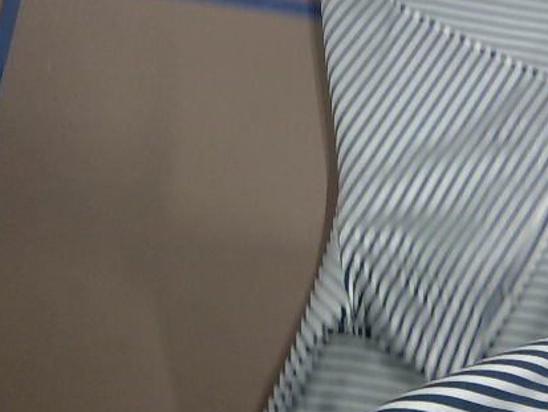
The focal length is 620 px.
Q1. Roughly how far is point (296, 399) from point (319, 282) in the actual scene?
A1. 2.3 inches

Q2. How far away from the viewer does point (121, 125) sit?
A2. 13.0 inches

Q3. Tell me the distance between the camera and point (88, 116).
A3. 13.0 inches

